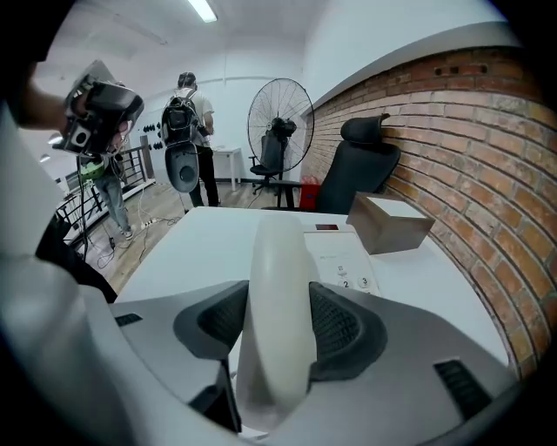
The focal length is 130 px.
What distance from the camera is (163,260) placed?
0.665 ft

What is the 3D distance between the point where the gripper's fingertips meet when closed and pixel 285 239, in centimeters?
4.0

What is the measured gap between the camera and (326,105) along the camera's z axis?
1196 mm

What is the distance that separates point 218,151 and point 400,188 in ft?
8.289

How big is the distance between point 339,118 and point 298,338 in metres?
1.454

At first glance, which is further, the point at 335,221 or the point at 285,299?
the point at 335,221

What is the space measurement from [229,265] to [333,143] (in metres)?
1.384

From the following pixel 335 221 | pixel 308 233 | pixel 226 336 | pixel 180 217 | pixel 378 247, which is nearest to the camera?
pixel 226 336

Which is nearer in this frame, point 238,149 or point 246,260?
point 246,260

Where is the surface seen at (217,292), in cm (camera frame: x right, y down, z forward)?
(-3.8, 4.3, 7.0)

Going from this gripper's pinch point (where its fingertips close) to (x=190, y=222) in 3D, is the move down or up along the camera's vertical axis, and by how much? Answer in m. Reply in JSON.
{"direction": "up", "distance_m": 0.049}

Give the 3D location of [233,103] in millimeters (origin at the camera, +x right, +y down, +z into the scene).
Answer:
(-877, -2234, 1940)

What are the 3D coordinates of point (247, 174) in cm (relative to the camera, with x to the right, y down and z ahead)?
(-69.3, -99.7, 270.5)

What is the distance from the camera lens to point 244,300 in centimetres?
8.8

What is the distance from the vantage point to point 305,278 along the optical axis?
0.321 feet

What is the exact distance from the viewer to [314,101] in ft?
3.944

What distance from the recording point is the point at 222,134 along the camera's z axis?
2253 millimetres

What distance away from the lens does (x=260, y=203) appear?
2059 millimetres

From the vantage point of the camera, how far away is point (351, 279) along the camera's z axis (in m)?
0.148

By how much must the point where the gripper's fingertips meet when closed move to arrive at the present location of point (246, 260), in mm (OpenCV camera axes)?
(-53, 19, 124)

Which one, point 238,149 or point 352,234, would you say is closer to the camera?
point 352,234

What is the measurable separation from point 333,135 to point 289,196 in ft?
2.641

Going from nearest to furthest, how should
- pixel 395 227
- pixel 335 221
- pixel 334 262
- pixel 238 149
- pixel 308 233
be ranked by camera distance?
1. pixel 334 262
2. pixel 308 233
3. pixel 395 227
4. pixel 335 221
5. pixel 238 149

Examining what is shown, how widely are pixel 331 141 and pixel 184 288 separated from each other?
5.001 ft

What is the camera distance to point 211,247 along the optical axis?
0.249 m

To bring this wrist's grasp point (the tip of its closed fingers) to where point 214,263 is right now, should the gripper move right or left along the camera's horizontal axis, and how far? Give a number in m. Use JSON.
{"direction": "left", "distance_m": 0.110}

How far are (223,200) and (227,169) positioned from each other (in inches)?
34.97
